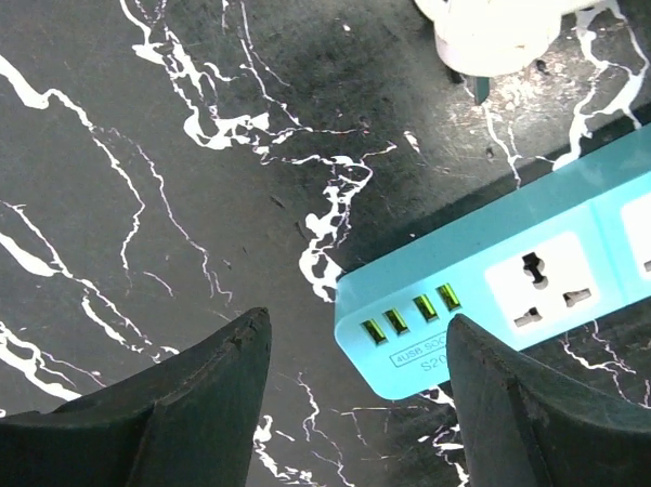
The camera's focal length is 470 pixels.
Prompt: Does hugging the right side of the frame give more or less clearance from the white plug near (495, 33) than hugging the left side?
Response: Less

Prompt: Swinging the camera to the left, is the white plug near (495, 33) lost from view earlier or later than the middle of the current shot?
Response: Earlier

